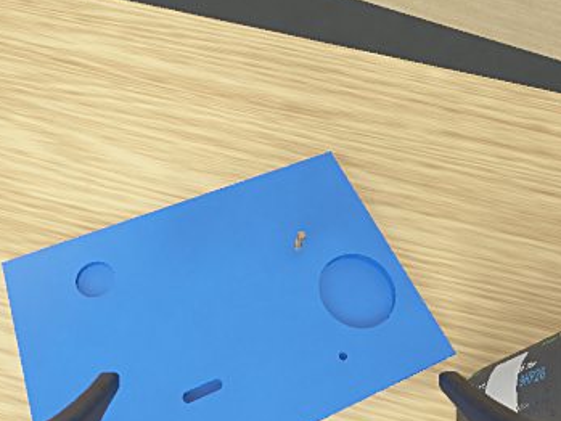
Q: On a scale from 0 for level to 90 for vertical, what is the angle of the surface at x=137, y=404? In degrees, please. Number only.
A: 0
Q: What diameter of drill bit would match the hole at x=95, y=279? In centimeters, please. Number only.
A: 2.1
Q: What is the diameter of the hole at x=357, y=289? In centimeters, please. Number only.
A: 4.4
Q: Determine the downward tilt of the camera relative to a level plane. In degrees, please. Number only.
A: 61
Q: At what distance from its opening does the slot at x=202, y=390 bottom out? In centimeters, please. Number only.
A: 0.7
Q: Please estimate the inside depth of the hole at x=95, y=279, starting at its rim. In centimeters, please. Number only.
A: 0.5
